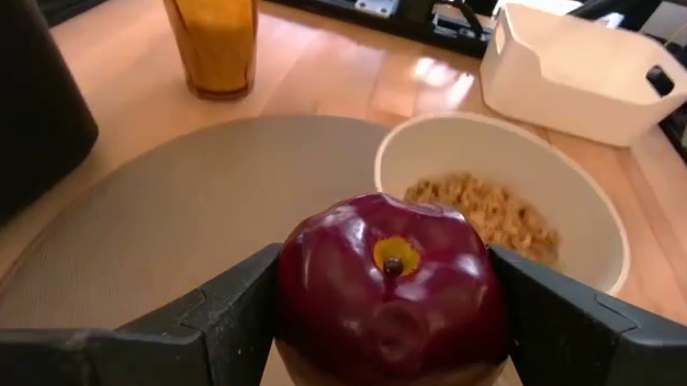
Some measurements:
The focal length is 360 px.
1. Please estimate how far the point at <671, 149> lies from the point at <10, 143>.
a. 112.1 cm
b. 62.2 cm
b
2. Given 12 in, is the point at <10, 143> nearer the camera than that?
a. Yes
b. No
a
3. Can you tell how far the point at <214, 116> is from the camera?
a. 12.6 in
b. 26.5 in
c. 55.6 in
a
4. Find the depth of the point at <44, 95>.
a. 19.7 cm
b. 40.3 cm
a
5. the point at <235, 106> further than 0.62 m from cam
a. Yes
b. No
b
